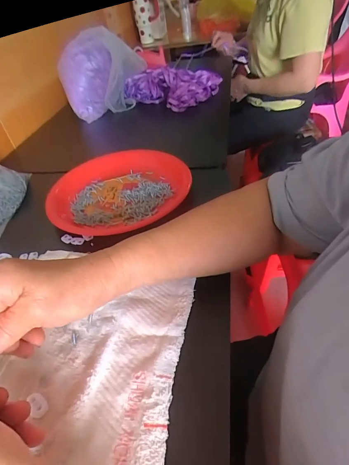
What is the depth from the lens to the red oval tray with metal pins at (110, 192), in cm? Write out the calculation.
Edges: (45, 212), (190, 172)
Actual size across the line of sight ≈ 24.8 cm
Size in the image = √((190 - 45)² + (212 - 172)²) = 150 px
Focal length ≈ 290 px
Distance from the camera = focal length · actual size / size in the image = 290 · 24.8 / 150 = 47.9 cm
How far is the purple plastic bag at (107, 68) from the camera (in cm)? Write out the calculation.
Edges: (89, 28), (119, 112)
Actual size across the line of sight ≈ 22.9 cm
Size in the image = √((119 - 89)² + (112 - 28)²) = 89 px
Distance from the camera = focal length · actual size / size in the image = 290 · 22.9 / 89 = 74.6 cm
